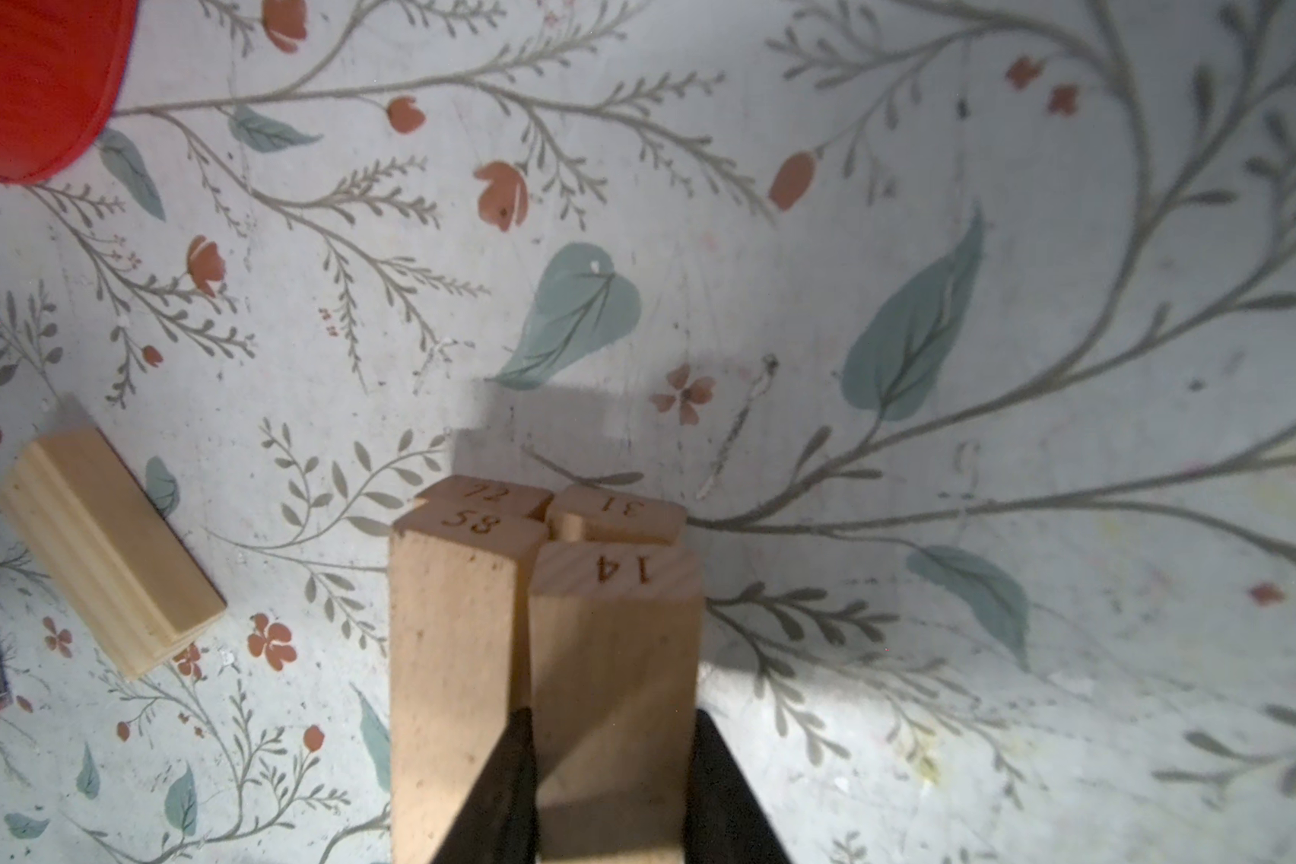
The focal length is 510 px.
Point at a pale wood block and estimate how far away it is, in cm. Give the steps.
Pixel: (74, 502)
Endpoints: (30, 444), (181, 649)
Span in the image = √((181 − 30)² + (649 − 444)²) = 255 px
True span ≈ 6.1 cm
Depth = focal length × true span ÷ span in the image = 510 × 6.1 ÷ 255 = 12.2 cm
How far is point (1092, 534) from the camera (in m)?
0.085
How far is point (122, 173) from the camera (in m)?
0.120
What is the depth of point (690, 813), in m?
0.081
